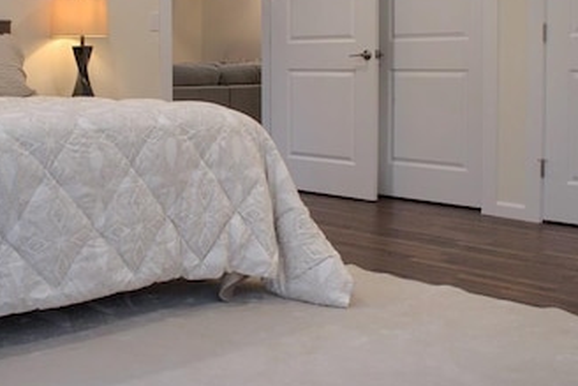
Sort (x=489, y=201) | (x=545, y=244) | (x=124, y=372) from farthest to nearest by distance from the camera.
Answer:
(x=489, y=201)
(x=545, y=244)
(x=124, y=372)

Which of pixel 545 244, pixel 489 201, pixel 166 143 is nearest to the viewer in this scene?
pixel 166 143

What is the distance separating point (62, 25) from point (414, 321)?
2662mm

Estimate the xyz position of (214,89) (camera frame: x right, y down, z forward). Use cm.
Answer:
(-65, -90, 754)

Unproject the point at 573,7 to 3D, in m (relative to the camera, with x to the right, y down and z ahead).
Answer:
(1.41, -0.93, 4.51)

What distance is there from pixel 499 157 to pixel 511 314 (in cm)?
208

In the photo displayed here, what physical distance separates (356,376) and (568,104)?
8.91 ft

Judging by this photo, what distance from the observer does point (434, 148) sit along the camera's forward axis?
5287 millimetres

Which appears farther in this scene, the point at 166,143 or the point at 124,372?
the point at 166,143

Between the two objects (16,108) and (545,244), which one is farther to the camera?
(545,244)

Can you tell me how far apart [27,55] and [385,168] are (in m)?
2.31

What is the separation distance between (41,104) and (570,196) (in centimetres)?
279

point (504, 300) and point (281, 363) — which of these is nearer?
point (281, 363)

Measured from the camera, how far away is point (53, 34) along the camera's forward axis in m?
4.60

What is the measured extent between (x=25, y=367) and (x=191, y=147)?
915 millimetres

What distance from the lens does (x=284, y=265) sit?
3.08 m

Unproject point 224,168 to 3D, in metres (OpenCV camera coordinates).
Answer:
(-0.22, -0.08, 2.97)

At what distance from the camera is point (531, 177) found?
4.75 m

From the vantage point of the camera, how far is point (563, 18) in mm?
4554

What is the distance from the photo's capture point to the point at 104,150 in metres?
2.68

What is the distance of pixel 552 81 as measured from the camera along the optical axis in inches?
182

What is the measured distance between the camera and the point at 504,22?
15.8 ft

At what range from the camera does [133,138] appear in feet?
9.04
